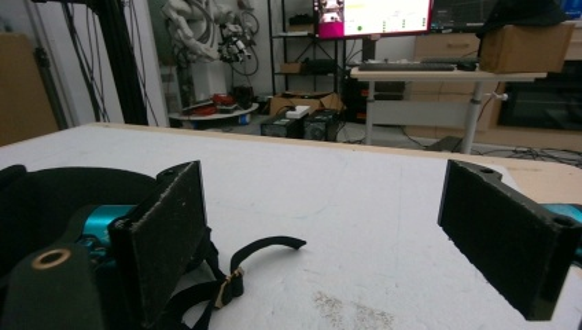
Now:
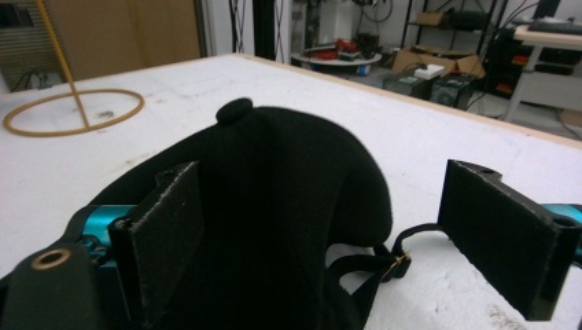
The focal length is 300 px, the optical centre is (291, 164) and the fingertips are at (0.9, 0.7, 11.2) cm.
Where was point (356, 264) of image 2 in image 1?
[195, 296]
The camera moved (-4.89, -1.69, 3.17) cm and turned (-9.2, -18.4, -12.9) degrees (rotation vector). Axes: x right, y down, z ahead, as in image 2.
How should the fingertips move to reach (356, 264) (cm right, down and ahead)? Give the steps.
Same point in image 1: (195, 296)
Lens distortion: small
With the camera's turn undone = (195, 296) rotated by (9.2, 18.4, 12.9) degrees = (277, 225)
Parallax in x = 277 - 356 = -79 px
Pixels from centre = 277 - 291 = -14 px
Depth = (focal length * move right - pixels from centre * move ahead) / parallax = (300 * (-4.89) - (-14) * 3.17) / (-79) = (-1467 - (-44.38)) / (-79) = -1422.62 / (-79) = 18.0 cm
Right of the camera = (x - centre x) * depth / focal length = (356 - 291) * 18.0 / 300 = 3.9 cm
Down from the camera = (y - centre y) * depth / focal length = (264 - 164) * 18.0 / 300 = 6.0 cm
From the fingertips = (right, down, depth) - fingertips = (3.9, 6.0, 18.0) - (0.9, 0.7, 11.2) = (3.0, 5.3, 6.8) cm
Would closing now pinch that exact spot? no
